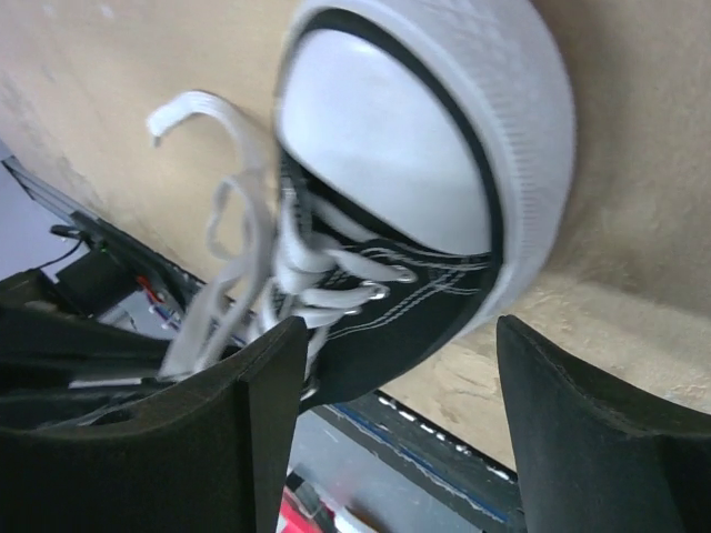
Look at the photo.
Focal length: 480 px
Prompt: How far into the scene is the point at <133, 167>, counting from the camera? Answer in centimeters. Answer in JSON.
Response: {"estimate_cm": 36.5}

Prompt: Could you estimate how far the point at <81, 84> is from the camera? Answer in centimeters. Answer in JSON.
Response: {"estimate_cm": 32.6}

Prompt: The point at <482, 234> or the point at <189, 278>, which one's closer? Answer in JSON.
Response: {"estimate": "point at <482, 234>"}

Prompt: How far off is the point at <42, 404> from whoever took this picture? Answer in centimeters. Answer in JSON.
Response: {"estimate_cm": 15.6}

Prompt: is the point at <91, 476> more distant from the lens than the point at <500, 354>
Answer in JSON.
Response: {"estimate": false}

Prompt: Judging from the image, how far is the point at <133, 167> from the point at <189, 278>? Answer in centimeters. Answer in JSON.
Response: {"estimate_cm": 12.5}

